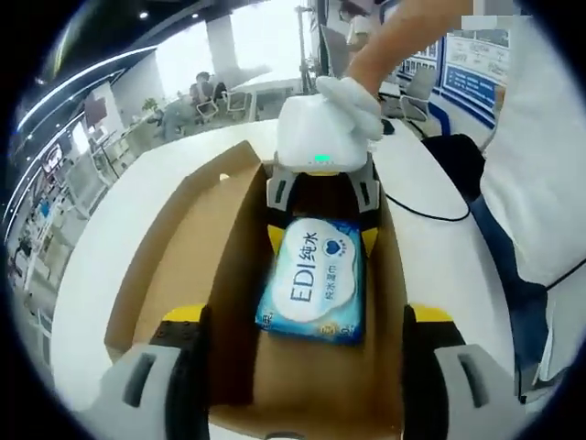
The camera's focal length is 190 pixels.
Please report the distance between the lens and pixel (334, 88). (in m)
I'd estimate 0.11m.
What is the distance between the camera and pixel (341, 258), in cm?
Around 18cm.
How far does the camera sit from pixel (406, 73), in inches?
I'd estimate 80in.
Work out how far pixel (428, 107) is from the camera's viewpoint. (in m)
About 1.74m from the camera.
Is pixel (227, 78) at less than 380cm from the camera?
yes
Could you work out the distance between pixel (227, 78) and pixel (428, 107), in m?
Roughly 3.13m.
